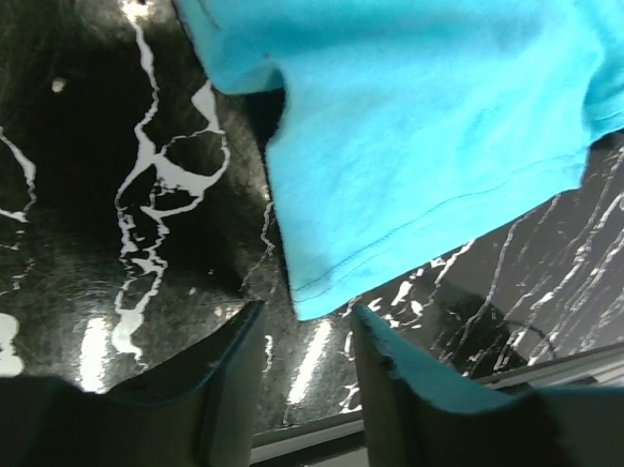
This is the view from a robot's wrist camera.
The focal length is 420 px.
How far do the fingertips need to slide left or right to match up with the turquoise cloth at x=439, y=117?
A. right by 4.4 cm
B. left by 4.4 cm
A
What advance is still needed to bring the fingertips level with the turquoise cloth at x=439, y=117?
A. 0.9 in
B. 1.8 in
B
